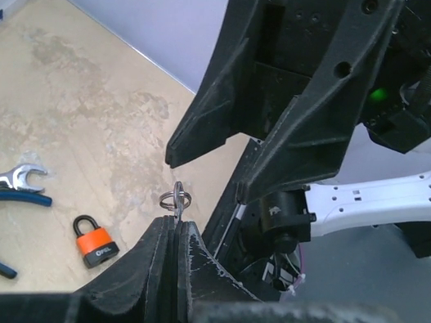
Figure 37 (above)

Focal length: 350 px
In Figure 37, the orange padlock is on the left.
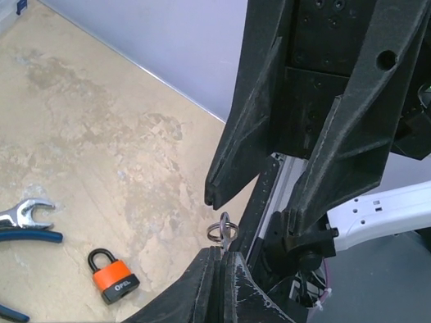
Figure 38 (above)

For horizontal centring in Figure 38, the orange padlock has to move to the right.
